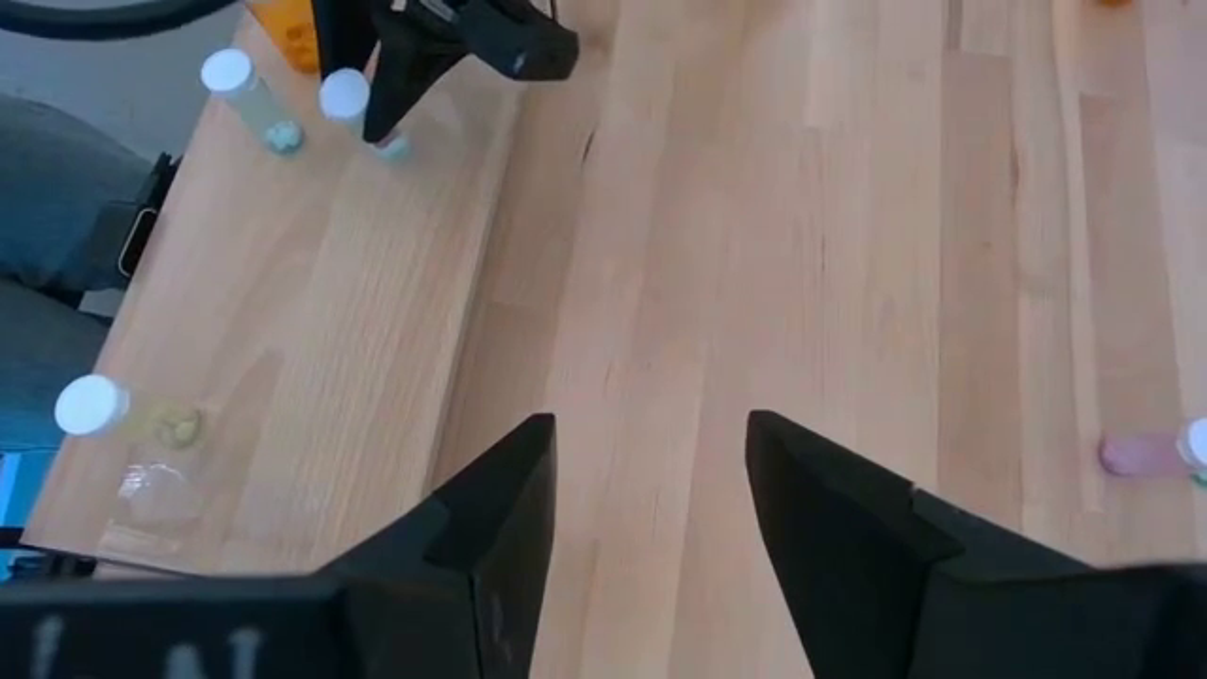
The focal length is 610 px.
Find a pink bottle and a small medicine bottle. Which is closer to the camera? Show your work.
Pink bottle: pixel (1151, 455), depth ≈ 31.8 cm
Small medicine bottle: pixel (102, 408), depth ≈ 26.5 cm
Comparison: 26.5 < 31.8
Closer: small medicine bottle
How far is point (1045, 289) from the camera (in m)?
0.39
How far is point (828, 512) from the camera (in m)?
0.08
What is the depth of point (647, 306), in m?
0.39
